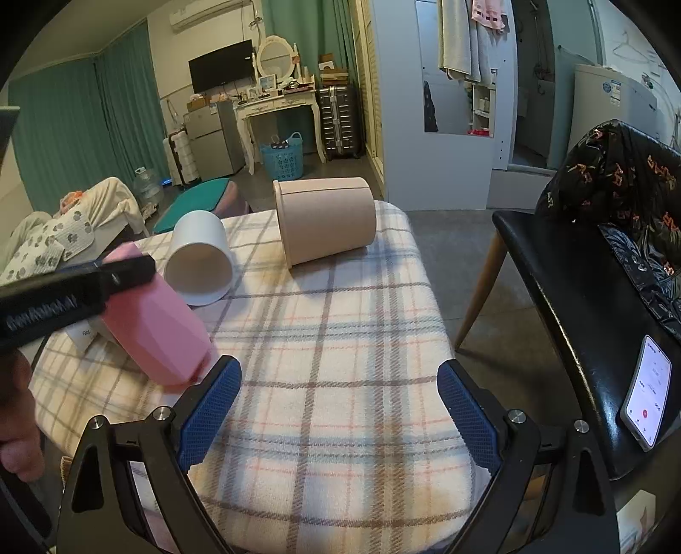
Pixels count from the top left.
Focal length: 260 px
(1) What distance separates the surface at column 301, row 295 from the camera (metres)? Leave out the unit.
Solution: 0.234
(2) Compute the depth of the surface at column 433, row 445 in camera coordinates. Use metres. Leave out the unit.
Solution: 0.126
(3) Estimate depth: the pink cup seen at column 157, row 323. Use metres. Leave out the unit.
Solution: 0.136
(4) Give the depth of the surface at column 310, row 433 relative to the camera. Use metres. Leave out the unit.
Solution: 0.143
